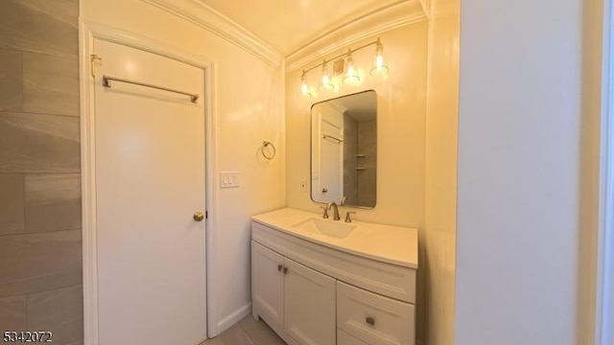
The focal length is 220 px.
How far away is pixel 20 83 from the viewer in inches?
40.3

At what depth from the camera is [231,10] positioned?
5.21 feet

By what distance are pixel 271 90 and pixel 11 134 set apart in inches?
65.9

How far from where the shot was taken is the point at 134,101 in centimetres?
130

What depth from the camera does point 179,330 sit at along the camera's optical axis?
4.91ft

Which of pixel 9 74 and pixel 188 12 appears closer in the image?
pixel 9 74

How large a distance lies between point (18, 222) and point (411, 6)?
252 cm

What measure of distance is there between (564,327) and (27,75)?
77.3 inches

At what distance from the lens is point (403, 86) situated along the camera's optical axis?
5.01 ft

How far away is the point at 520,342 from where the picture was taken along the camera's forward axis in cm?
31

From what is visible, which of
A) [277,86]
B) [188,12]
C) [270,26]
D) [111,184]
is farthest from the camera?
[277,86]

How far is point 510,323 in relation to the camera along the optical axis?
1.01 feet

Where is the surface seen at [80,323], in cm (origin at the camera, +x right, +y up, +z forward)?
(-120, -80, 114)

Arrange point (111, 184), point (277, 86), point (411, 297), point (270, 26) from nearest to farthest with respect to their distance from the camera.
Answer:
point (411, 297) → point (111, 184) → point (270, 26) → point (277, 86)

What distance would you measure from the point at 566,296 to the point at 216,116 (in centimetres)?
182

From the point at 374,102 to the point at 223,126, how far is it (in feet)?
3.93

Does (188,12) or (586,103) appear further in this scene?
(188,12)

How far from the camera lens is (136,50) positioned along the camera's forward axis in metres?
1.30

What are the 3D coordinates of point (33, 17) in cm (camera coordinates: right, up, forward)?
(-133, 75, 104)

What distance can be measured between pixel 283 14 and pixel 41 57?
4.64 ft

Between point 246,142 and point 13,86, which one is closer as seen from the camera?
point 13,86

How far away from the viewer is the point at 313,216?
194cm

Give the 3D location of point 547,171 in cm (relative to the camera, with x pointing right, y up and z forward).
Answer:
(32, 0, 29)
